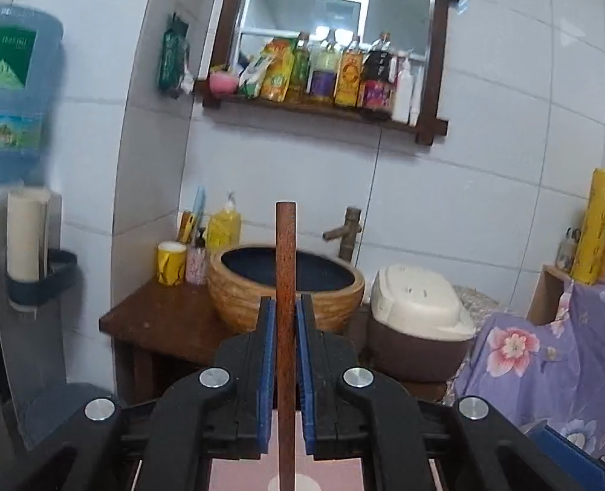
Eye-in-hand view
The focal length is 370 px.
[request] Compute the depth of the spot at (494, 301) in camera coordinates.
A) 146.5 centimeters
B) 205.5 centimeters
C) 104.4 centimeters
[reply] C)
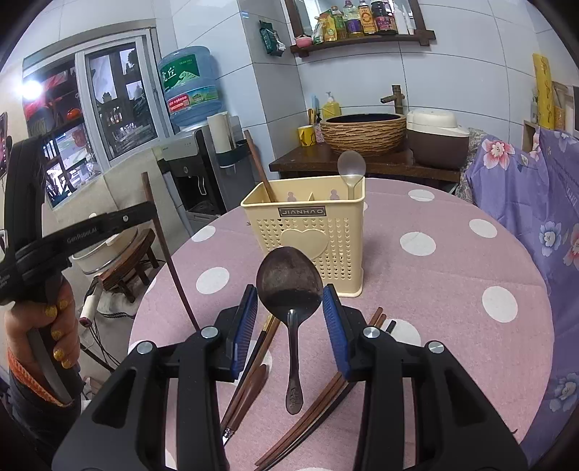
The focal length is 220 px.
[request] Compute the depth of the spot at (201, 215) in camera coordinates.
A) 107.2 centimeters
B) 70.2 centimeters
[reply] A)
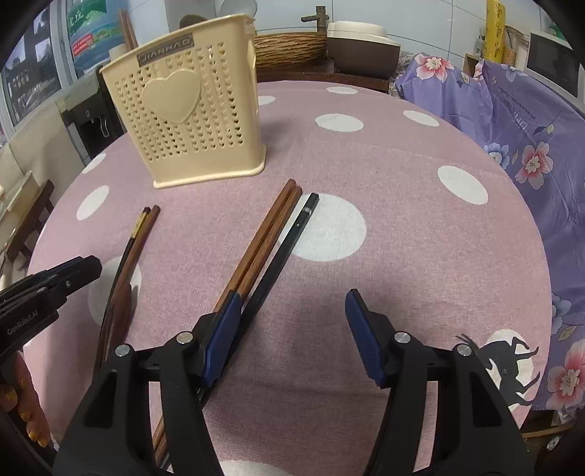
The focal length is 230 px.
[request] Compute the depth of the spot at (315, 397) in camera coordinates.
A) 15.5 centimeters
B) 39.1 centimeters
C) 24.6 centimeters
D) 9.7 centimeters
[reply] D)
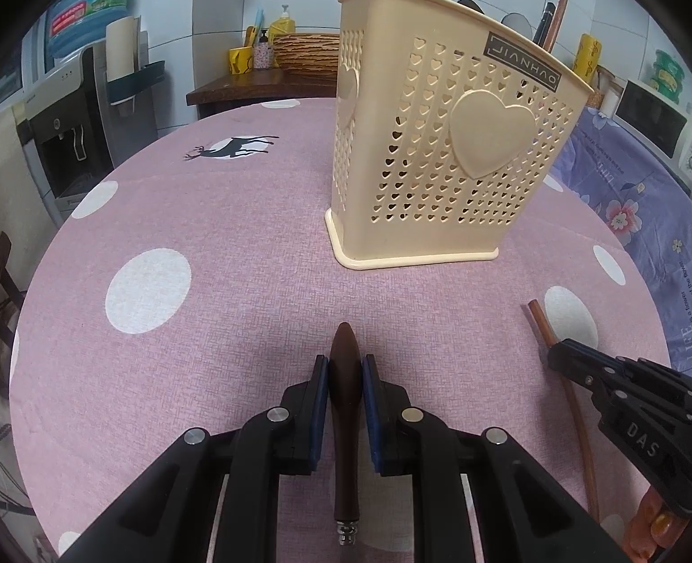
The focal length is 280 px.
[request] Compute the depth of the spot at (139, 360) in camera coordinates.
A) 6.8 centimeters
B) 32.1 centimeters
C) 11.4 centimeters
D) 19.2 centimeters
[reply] C)
